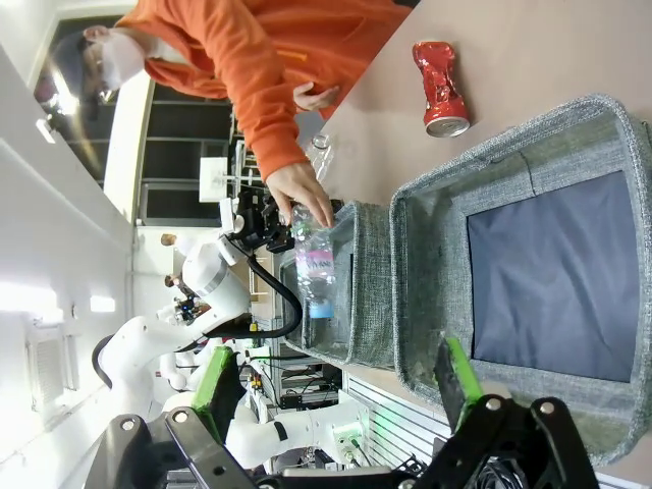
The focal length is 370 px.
Q: I want to know how far pixel x=520, y=210 is from pixel x=152, y=103. Measure in centimeters. Roughly is fine.
A: 624
Q: Where along the depth axis is pixel x=75, y=265, counting from the camera? Measure in centimeters. Roughly is fine.
A: 302
Q: Can you tell how far pixel x=78, y=261 is from the camera? Measure in centimeters. Roughly is fine.
A: 312
Q: distance from camera to pixel x=152, y=103? Measure in centimeters. Roughly is fine.
A: 523
Q: From where this photo was taken, how far away is pixel x=520, y=210? Measure in centimeters. Roughly is fine.
A: 32
Q: Which one is deeper in the image, pixel x=39, y=287 or pixel x=544, y=59?
A: pixel x=39, y=287
Q: Quick one: depth of pixel x=49, y=183? Measure in centimeters. Roughly is fine.
A: 245
Q: If you stretched a string from pixel x=78, y=261 straight to pixel x=49, y=183, how long would it be? Measure in centimeters. Roughly is fine.
A: 96
